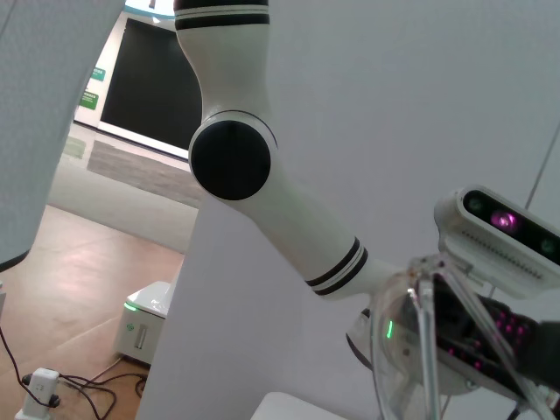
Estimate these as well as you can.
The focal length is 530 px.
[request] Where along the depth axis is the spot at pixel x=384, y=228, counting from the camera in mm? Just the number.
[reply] 681
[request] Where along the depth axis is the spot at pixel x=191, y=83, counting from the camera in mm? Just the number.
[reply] 4361
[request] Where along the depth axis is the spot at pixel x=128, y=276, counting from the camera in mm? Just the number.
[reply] 3034
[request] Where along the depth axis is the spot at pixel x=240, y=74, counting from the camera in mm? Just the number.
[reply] 397
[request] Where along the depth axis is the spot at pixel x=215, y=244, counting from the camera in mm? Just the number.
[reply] 726
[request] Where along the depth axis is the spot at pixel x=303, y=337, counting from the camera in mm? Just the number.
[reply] 715
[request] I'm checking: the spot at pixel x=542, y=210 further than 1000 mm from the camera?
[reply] no
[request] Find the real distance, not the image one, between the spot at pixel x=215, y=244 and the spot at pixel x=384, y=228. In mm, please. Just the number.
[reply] 229
